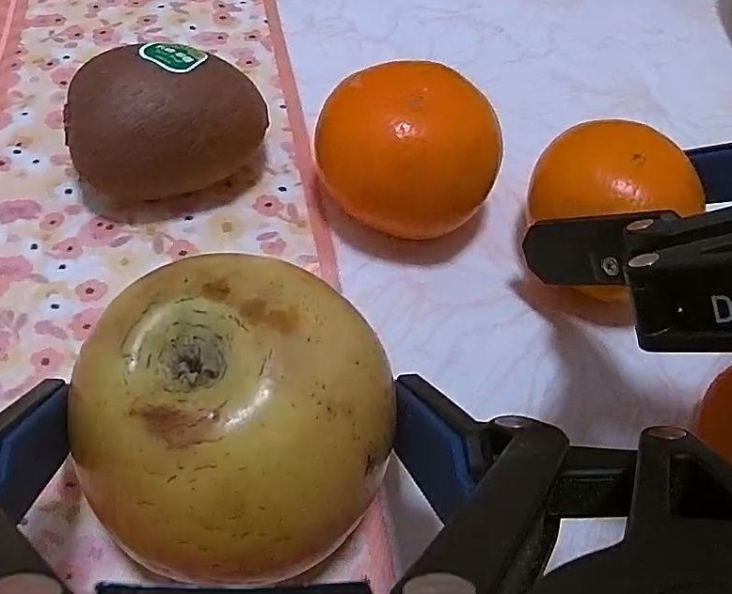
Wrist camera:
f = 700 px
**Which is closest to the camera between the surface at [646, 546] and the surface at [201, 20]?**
surface at [646, 546]

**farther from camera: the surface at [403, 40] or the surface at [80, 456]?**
surface at [403, 40]

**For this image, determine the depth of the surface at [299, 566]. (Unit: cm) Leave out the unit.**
12.7

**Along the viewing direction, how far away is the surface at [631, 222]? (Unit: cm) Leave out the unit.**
17.1

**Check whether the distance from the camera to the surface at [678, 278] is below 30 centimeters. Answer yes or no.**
yes

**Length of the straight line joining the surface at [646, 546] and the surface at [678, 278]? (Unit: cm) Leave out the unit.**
7.7

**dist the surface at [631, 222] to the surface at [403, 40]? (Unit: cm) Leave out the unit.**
15.5

